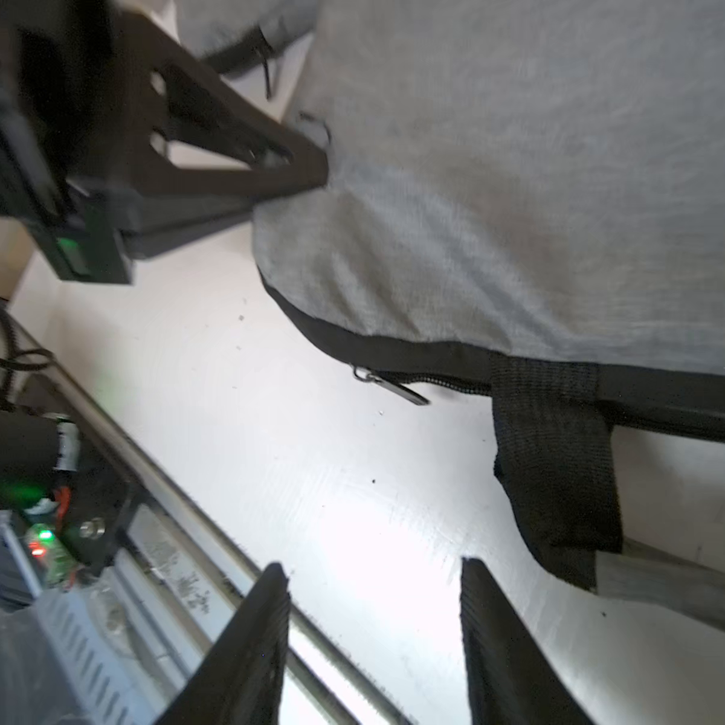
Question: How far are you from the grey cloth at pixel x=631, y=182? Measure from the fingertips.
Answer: approximately 15.8 cm

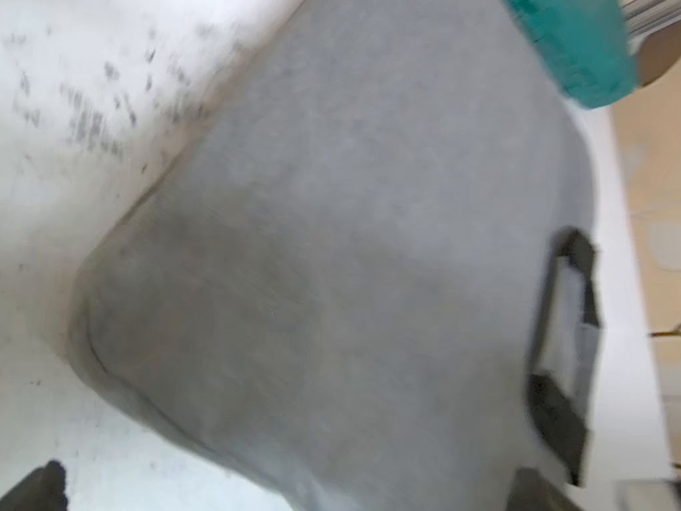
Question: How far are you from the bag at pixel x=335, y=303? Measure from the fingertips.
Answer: approximately 10.5 cm

